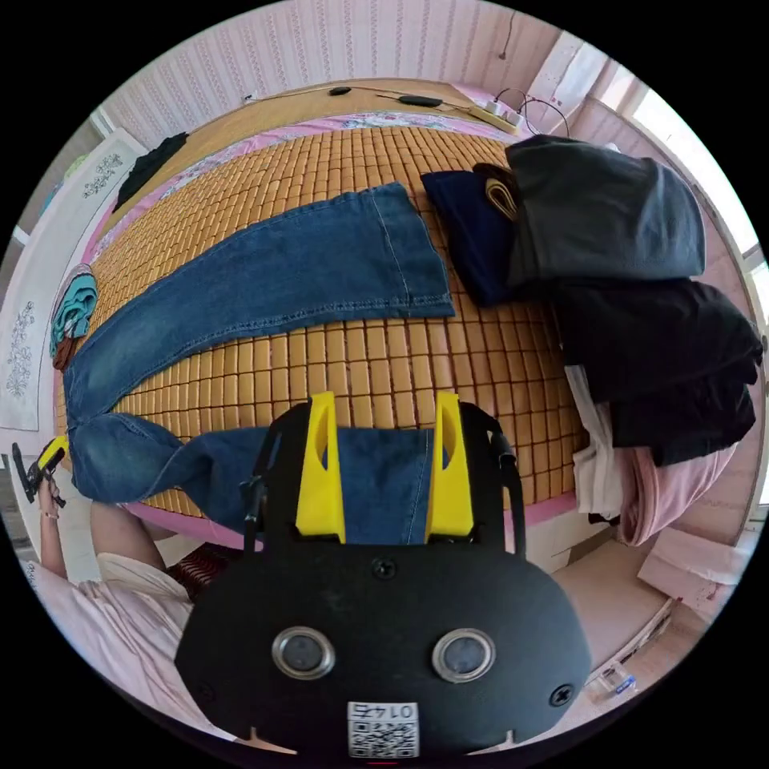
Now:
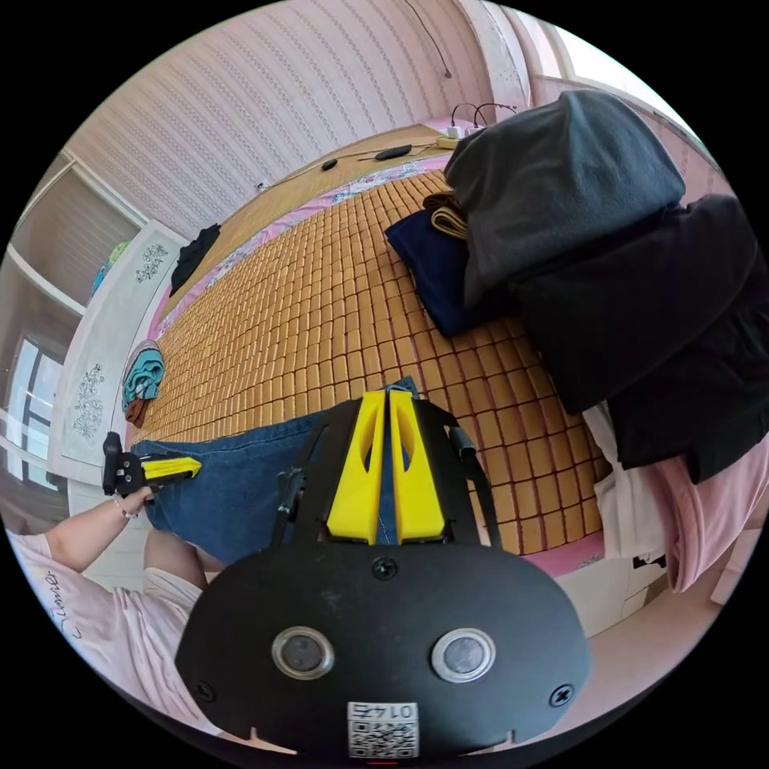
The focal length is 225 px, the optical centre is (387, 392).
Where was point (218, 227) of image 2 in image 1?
[185, 136]
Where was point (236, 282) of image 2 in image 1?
[203, 192]
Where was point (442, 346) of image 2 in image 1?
[470, 312]
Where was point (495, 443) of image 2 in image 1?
[506, 411]
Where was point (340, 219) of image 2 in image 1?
[353, 146]
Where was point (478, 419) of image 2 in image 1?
[495, 388]
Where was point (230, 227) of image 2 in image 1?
[200, 136]
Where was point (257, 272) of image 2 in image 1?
[234, 183]
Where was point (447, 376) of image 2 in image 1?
[472, 342]
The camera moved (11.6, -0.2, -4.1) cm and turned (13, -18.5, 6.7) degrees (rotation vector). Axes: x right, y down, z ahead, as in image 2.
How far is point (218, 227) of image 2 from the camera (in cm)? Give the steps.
Same point in image 1: (185, 136)
Lens distortion: too large to triangulate
Estimated depth ≈ 114.6 cm
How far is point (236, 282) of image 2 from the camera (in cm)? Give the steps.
Same point in image 1: (203, 192)
Lens distortion: too large to triangulate
Estimated depth ≈ 61.2 cm
